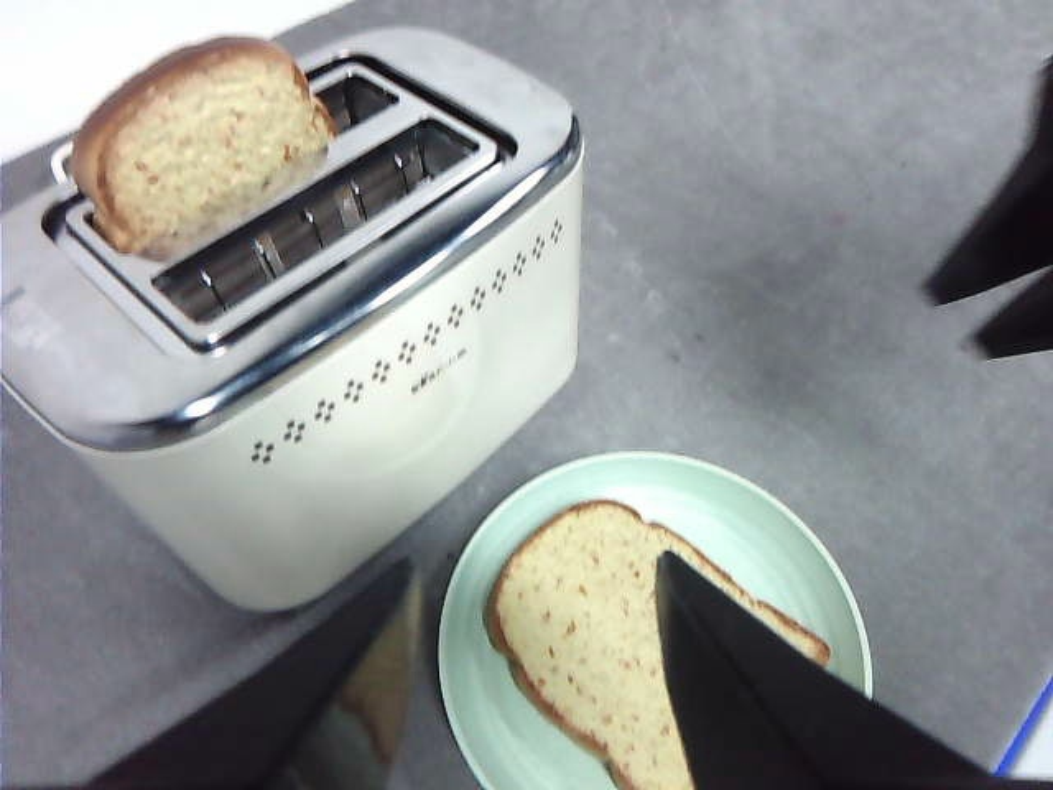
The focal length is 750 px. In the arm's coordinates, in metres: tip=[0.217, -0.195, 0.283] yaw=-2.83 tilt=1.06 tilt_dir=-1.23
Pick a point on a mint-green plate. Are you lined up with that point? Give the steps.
Mint-green plate: pixel (514, 749)
Where the gripper would land if lowered vertically: below the picture
Offset right in the picture ≈ -0.029 m
Offset up in the picture ≈ 0.044 m
Picture right, in the arm's axes = (cos(yaw), sin(yaw)) = (cos(-2.83), sin(-2.83)) = (-0.952, -0.307)
Picture up, in the arm's axes = (-sin(yaw), cos(yaw)) = (0.307, -0.952)
Move = offset right × picture right + offset up × picture up = -0.029 × (-0.952, -0.307) + 0.044 × (0.307, -0.952) = (0.041, -0.033) m
Target = tip + move = (0.217, -0.195) + (0.041, -0.033) = (0.258, -0.228) m
Distance to move = √(0.041² + (-0.033)²) = 0.053 m
Lined up (within 0.02 m)? 0.053 ≥ 0.02, so no
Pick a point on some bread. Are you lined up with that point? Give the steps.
Bread: pixel (218, 127)
Where the gripper would land if lowered vertically: below the picture
Offset right in the picture ≈ -0.132 m
Offset up in the picture ≈ 0.223 m
Picture right, in the arm's axes = (cos(yaw), sin(yaw)) = (cos(-2.83), sin(-2.83)) = (-0.952, -0.307)
Picture up, in the arm's axes = (-sin(yaw), cos(yaw)) = (0.307, -0.952)
Move = offset right × picture right + offset up × picture up = -0.132 × (-0.952, -0.307) + 0.223 × (0.307, -0.952) = (0.194, -0.172) m
Target = tip + move = (0.217, -0.195) + (0.194, -0.172) = (0.411, -0.367) m
Distance to move = √(0.194² + (-0.172)²) = 0.259 m
Lined up (within 0.02 m)? 0.259 ≥ 0.02, so no
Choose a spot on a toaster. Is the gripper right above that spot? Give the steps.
Toaster: pixel (287, 387)
Where the gripper would land if lowered vertically: below the picture
Offset right in the picture ≈ -0.094 m
Offset up in the picture ≈ 0.116 m
Picture right, in the arm's axes = (cos(yaw), sin(yaw)) = (cos(-2.83), sin(-2.83)) = (-0.952, -0.307)
Picture up, in the arm's axes = (-sin(yaw), cos(yaw)) = (0.307, -0.952)
Move = offset right × picture right + offset up × picture up = -0.094 × (-0.952, -0.307) + 0.116 × (0.307, -0.952) = (0.125, -0.082) m
Target = tip + move = (0.217, -0.195) + (0.125, -0.082) = (0.342, -0.277) m
Distance to move = √(0.125² + (-0.082)²) = 0.149 m
Lined up (within 0.02 m)? 0.149 ≥ 0.02, so no
